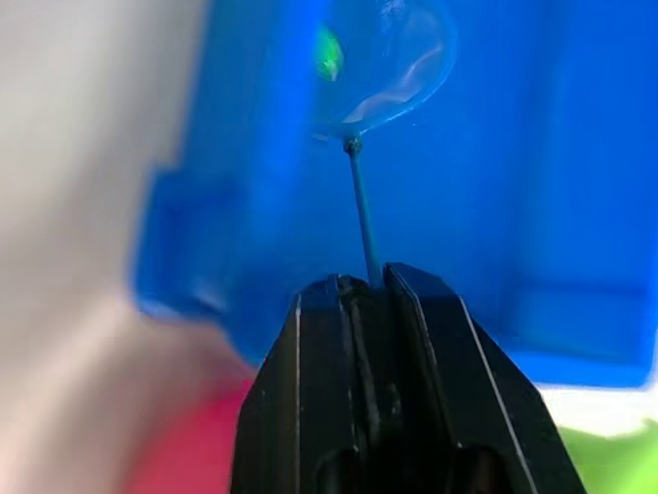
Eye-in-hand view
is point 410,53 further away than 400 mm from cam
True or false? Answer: false
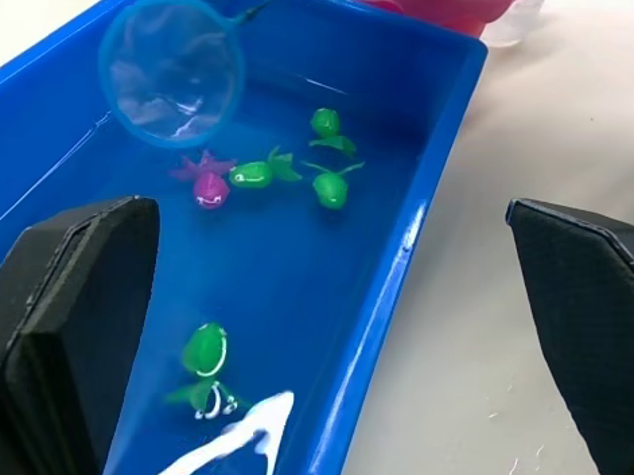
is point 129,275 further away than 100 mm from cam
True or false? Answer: false
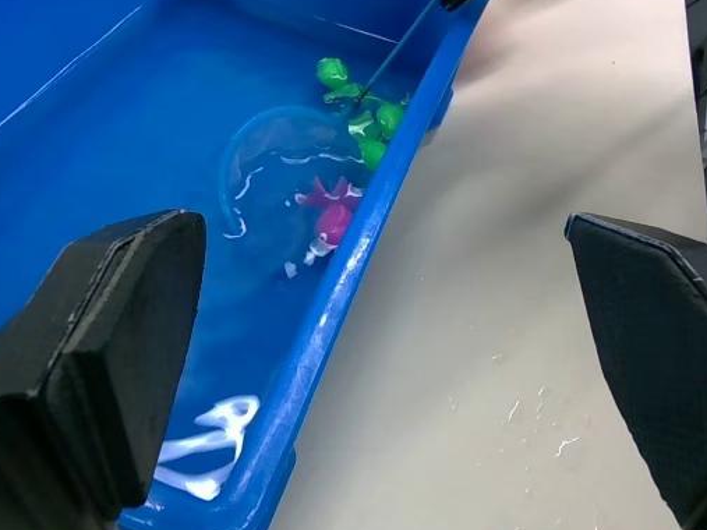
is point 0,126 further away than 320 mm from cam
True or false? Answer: false
